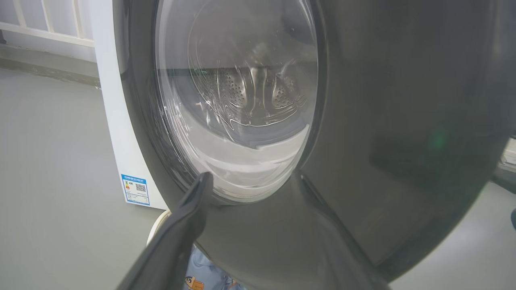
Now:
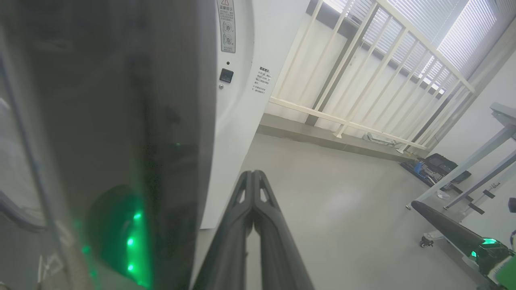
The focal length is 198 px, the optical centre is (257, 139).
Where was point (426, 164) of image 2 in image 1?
out of view
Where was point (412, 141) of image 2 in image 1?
out of view
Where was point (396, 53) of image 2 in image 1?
out of view
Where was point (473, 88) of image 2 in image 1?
out of view
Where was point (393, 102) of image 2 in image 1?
out of view
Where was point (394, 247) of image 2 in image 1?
out of view
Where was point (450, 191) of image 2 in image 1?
out of view
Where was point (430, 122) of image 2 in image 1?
out of view
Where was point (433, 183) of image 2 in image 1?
out of view
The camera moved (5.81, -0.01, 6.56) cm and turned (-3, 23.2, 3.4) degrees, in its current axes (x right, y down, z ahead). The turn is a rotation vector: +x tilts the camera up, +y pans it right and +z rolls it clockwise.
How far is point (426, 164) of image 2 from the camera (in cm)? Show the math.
Match in image 1: out of view, so can't triangulate
Estimated depth ~ 174.0 cm
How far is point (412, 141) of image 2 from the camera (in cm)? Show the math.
Match in image 1: out of view, so can't triangulate
Estimated depth ~ 171.0 cm
